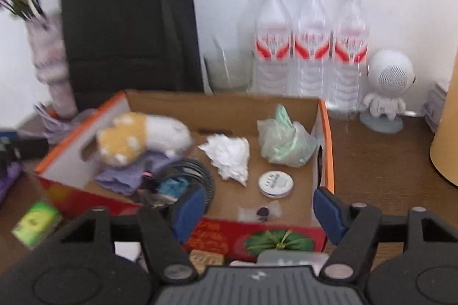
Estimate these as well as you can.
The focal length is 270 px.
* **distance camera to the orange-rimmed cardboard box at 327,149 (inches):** 11
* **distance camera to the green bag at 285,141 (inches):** 13
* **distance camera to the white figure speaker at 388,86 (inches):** 16
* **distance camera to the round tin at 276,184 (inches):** 13
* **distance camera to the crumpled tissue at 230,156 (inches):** 13
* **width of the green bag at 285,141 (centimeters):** 8
